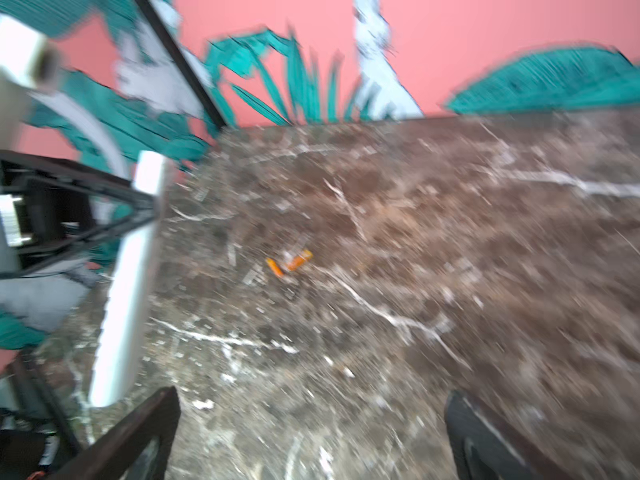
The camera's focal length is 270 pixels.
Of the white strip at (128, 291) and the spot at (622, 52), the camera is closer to the white strip at (128, 291).
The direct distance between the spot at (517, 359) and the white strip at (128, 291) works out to fourteen inches.
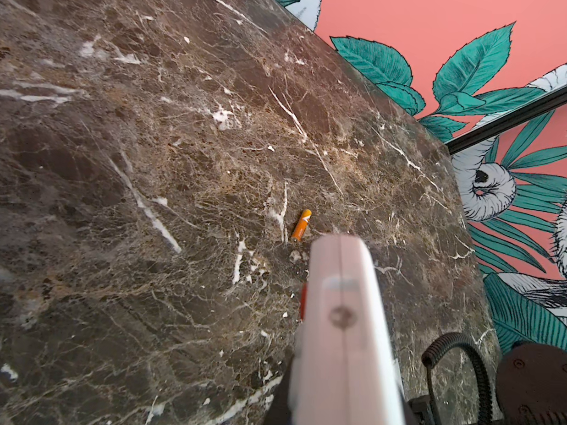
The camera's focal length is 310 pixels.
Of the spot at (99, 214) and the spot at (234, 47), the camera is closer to the spot at (99, 214).
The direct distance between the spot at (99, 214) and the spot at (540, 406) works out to twelve inches.
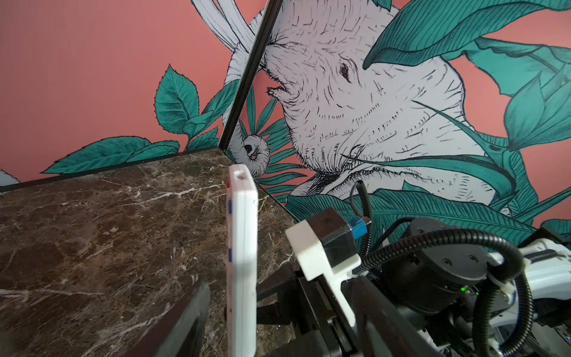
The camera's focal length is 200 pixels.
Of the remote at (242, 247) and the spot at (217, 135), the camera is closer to the remote at (242, 247).
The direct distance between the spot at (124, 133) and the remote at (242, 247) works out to twenty-four inches.
